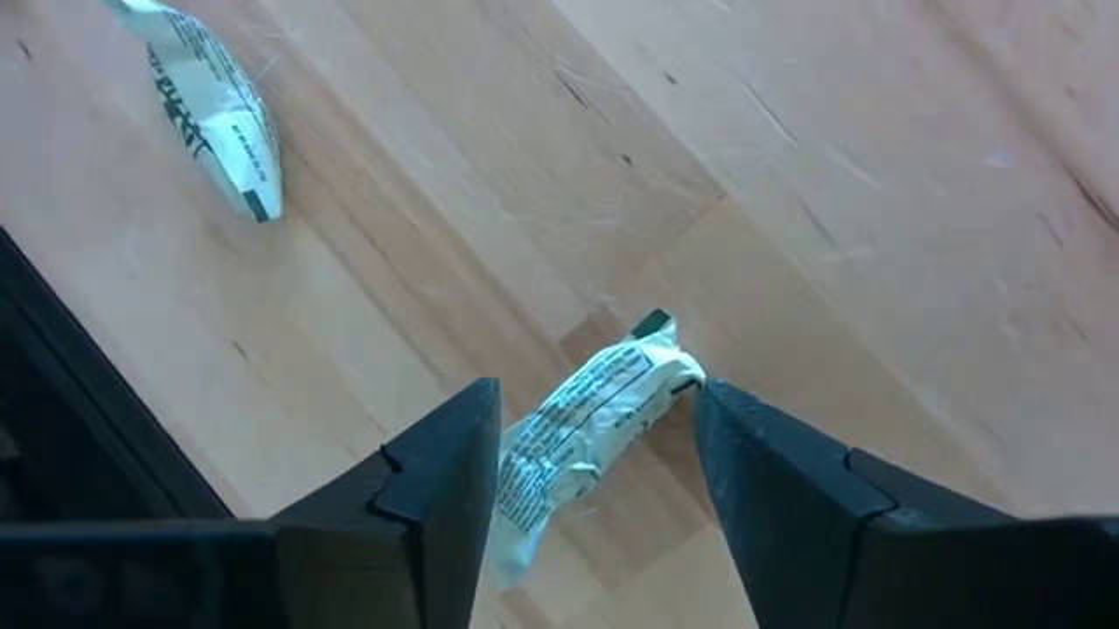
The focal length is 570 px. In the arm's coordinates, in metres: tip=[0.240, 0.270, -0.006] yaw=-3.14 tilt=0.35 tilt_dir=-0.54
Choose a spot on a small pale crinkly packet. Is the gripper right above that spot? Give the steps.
Small pale crinkly packet: at (562, 446)
Spot straight below the gripper: (611, 407)
Offset right in the picture: about -0.008 m
Offset up in the picture: about -0.006 m
Picture right, in the arm's axes = (cos(yaw), sin(yaw)) = (cos(-3.14), sin(-3.14)) = (-1.000, -0.002)
Picture up, in the arm's axes = (-sin(yaw), cos(yaw)) = (0.002, -1.000)
Move = offset right * picture right + offset up * picture up = -0.008 * (-1.000, -0.002) + (-0.006) * (0.002, -1.000) = (0.008, 0.006) m
Goal = tip + move = (0.240, 0.270) + (0.008, 0.006) = (0.248, 0.276) m
Length of the move = sqrt(0.008^2 + 0.006^2) = 0.010 m
Lined up (within 0.02 m)? 0.010 < 0.02, so yes
